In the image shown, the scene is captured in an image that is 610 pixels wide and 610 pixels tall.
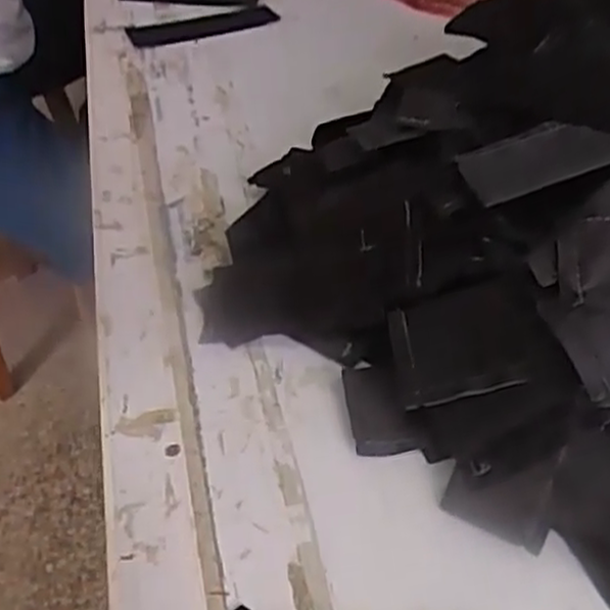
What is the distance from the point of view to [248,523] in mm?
375

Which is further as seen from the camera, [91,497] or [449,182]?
[91,497]

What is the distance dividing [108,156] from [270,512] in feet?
1.22

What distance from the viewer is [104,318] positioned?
48.7cm

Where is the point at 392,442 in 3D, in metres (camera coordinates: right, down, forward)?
(0.046, 0.073, 0.398)

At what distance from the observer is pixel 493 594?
1.130 ft

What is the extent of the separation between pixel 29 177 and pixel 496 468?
3.024ft

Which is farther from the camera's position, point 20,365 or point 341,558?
point 20,365

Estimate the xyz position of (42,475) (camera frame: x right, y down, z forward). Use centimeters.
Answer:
(-45.6, 29.7, 131.8)

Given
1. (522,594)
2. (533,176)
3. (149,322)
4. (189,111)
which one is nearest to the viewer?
(522,594)

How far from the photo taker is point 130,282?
0.52 m

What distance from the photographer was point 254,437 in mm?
414

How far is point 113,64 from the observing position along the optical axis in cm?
74.7

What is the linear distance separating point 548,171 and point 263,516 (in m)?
0.22

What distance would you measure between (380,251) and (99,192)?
0.26 meters

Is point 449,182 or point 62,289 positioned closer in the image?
point 449,182

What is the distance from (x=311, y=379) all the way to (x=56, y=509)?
3.172ft

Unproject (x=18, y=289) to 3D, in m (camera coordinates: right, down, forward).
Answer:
(-0.580, -0.030, 1.551)

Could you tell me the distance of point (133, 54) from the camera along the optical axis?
774 millimetres

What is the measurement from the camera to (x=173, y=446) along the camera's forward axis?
0.41 metres

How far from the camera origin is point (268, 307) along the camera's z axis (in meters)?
0.47

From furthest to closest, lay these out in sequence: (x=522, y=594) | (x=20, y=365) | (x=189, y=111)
1. (x=20, y=365)
2. (x=189, y=111)
3. (x=522, y=594)
